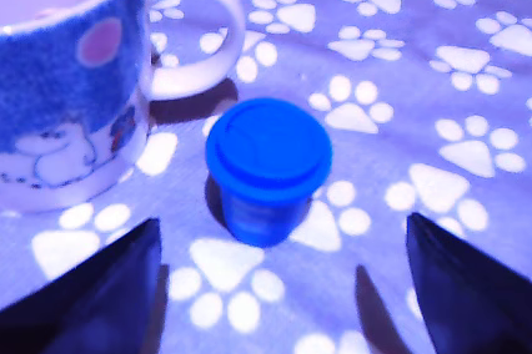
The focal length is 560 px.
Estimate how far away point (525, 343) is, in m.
0.077
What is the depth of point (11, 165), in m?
0.162
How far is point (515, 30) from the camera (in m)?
0.270
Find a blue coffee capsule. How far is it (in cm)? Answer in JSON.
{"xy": [267, 150], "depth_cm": 15.8}
